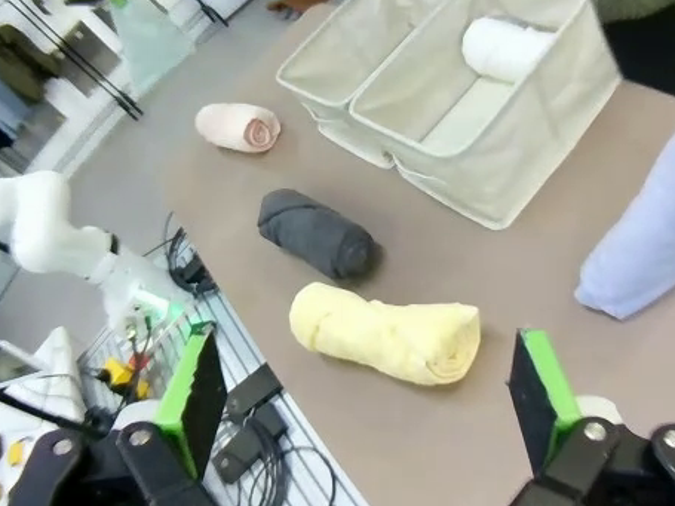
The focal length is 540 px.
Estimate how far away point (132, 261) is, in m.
1.08
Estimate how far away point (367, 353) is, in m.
0.55
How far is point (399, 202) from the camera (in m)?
0.74
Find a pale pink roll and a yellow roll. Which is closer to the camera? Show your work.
Pale pink roll: pixel (241, 126), depth ≈ 96.5 cm
Yellow roll: pixel (425, 345), depth ≈ 50.1 cm
Comparison: 50.1 < 96.5
Closer: yellow roll
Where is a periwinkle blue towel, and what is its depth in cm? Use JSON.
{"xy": [672, 223], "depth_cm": 41.6}
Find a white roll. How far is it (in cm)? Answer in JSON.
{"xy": [505, 51], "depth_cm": 69.8}
